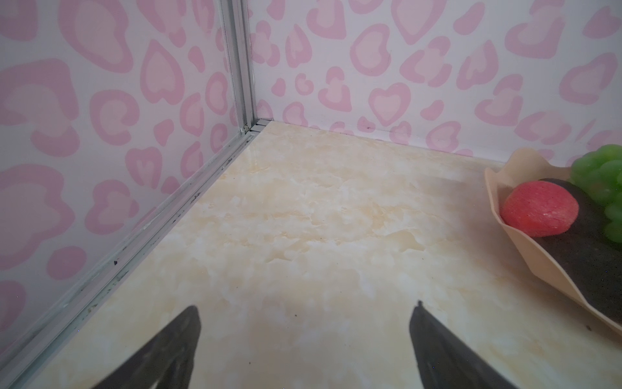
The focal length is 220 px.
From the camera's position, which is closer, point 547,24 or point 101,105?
point 101,105

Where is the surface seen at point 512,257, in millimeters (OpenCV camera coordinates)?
(231, 66, 240)

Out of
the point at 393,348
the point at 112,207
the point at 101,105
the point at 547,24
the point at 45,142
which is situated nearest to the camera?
the point at 393,348

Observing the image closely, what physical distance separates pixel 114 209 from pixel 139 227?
0.135ft

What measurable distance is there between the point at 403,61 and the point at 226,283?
410mm

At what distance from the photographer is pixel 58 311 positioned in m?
0.226

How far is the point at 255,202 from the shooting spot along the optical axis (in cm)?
28.8

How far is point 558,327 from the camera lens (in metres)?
0.191

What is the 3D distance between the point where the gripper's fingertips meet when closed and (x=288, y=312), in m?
0.110

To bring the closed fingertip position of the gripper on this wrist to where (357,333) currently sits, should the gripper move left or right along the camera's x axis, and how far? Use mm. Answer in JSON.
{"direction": "right", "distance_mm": 46}

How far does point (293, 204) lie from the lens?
0.949 feet

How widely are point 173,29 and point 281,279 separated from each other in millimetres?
343

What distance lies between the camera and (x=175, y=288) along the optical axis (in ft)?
0.668

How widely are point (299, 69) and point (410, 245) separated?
35.5 centimetres

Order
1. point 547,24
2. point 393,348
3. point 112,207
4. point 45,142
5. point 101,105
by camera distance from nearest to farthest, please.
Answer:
1. point 393,348
2. point 45,142
3. point 101,105
4. point 112,207
5. point 547,24

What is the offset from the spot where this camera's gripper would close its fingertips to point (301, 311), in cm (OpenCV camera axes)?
(-0.1, 4.6, 10.0)

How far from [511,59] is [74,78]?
0.555 meters

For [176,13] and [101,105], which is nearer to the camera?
[101,105]

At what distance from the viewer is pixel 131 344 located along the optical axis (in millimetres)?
171

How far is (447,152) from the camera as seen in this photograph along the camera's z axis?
0.429 meters

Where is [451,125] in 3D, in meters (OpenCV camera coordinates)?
(0.273, -0.119, 0.402)

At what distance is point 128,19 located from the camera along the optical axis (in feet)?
0.806

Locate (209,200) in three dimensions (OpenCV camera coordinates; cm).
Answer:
(-12.4, 0.8, 28.7)

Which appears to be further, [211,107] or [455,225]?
[211,107]

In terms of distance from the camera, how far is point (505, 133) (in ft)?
1.257

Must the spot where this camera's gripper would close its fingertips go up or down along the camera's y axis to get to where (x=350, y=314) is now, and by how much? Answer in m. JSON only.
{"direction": "down", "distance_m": 0.049}
